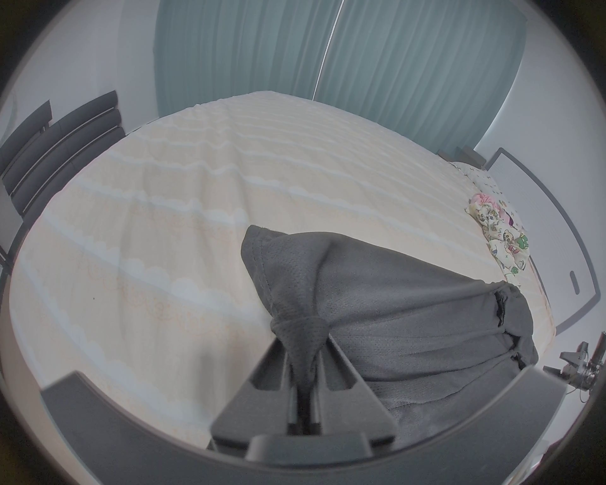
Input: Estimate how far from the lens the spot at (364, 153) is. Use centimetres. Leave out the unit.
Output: 36
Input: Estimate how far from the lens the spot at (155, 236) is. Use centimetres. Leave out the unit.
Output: 12
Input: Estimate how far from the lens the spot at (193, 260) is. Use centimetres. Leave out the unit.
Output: 11
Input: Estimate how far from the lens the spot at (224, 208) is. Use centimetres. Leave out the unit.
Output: 15
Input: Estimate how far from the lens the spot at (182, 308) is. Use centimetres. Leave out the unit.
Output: 9
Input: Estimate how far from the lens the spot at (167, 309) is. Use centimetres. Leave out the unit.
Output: 9
